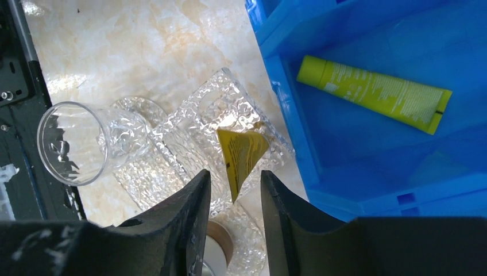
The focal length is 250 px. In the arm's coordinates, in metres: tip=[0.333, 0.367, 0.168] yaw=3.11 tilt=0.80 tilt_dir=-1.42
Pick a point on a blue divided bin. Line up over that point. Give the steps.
Blue divided bin: pixel (381, 169)
Where the gripper would land: (239, 170)
Offset right in the picture ≈ 0.112 m
Offset up in the picture ≈ -0.012 m
Picture right, in the arm's axes = (cos(yaw), sin(yaw)) = (cos(3.11), sin(3.11)) = (-1.000, 0.032)
Picture up, in the arm's axes = (-sin(yaw), cos(yaw)) = (-0.032, -1.000)
Move = offset right * picture right + offset up * picture up = 0.112 * (-1.000, 0.032) + (-0.012) * (-0.032, -1.000) = (-0.112, 0.016) m
Target = tip + move = (0.333, 0.367) + (-0.112, 0.016) = (0.221, 0.383) m
Length of the move = sqrt((-0.112)^2 + 0.016^2) = 0.113 m
Lined up already (within 0.02 m)? 0.113 >= 0.02, so no
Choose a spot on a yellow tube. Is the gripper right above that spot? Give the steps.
Yellow tube: pixel (411, 102)
Where the gripper would land: (239, 170)
Offset right in the picture ≈ 0.150 m
Offset up in the picture ≈ 0.050 m
Picture right, in the arm's axes = (cos(yaw), sin(yaw)) = (cos(3.11), sin(3.11)) = (-1.000, 0.032)
Picture up, in the arm's axes = (-sin(yaw), cos(yaw)) = (-0.032, -1.000)
Move = offset right * picture right + offset up * picture up = 0.150 * (-1.000, 0.032) + 0.050 * (-0.032, -1.000) = (-0.152, -0.045) m
Target = tip + move = (0.333, 0.367) + (-0.152, -0.045) = (0.181, 0.322) m
Length of the move = sqrt((-0.152)^2 + (-0.045)^2) = 0.159 m
Lined up (within 0.02 m)? 0.159 >= 0.02, so no
